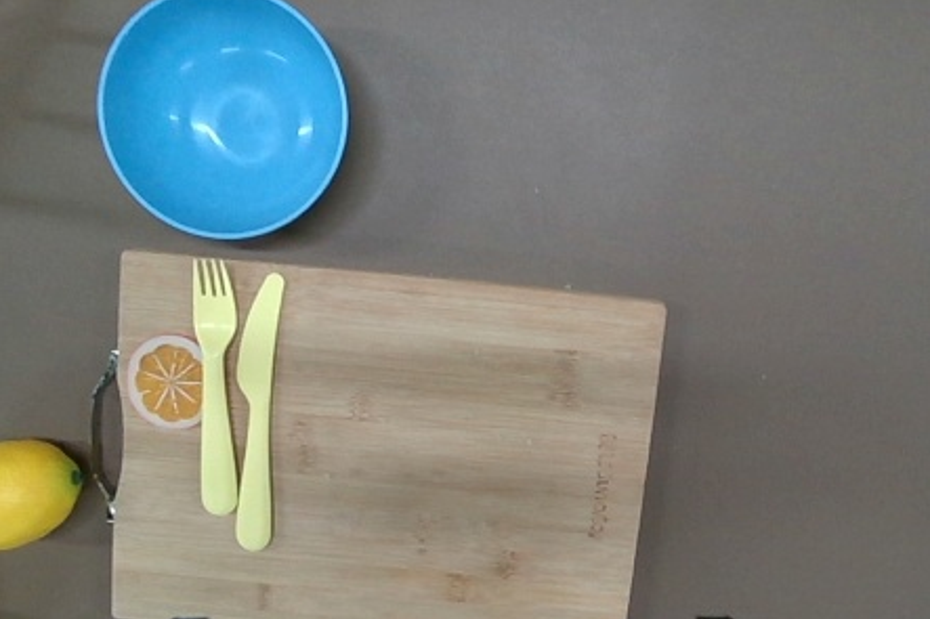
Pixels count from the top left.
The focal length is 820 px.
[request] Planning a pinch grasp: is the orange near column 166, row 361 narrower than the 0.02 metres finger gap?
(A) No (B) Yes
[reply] A
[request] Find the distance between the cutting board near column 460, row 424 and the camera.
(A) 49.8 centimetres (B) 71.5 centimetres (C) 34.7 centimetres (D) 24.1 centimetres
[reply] A
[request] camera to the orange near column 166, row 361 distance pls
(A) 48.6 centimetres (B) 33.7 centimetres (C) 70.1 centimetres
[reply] A
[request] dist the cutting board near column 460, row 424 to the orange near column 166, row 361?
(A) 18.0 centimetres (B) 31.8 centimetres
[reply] A
